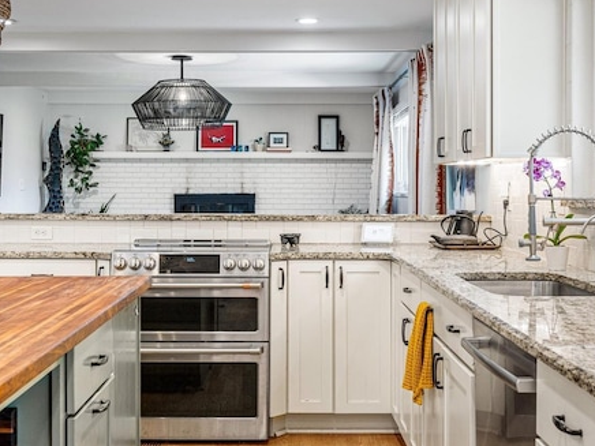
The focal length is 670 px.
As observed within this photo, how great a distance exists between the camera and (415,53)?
5336 mm

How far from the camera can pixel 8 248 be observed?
355cm

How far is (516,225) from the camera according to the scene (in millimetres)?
3343

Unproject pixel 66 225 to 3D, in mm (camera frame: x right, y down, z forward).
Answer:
(-1355, 16, 3874)

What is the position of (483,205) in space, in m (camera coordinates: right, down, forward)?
(1.07, -0.10, 3.87)

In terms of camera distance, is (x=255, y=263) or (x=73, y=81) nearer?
(x=255, y=263)

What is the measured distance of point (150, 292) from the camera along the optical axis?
130 inches

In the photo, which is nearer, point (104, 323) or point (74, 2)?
point (104, 323)

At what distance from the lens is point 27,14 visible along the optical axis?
15.1 ft

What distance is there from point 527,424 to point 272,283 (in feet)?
6.50

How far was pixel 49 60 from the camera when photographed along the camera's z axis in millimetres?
6458

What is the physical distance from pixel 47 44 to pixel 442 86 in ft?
11.0

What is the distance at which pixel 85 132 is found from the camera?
835 cm

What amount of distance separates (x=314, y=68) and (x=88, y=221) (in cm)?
371

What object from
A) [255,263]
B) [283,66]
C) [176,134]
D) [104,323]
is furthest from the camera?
[176,134]

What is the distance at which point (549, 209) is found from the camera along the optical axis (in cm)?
293

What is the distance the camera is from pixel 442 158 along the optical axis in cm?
356

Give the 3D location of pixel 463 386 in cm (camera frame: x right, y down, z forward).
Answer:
(50, 49, 203)

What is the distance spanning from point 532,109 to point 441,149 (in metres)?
0.85

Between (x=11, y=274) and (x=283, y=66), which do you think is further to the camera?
(x=283, y=66)

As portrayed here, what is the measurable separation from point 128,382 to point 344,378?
145cm

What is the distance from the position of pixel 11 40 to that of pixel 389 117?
3.63 metres

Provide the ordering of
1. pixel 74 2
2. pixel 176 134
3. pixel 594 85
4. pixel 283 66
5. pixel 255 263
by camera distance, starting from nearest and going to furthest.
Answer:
pixel 594 85
pixel 255 263
pixel 74 2
pixel 283 66
pixel 176 134
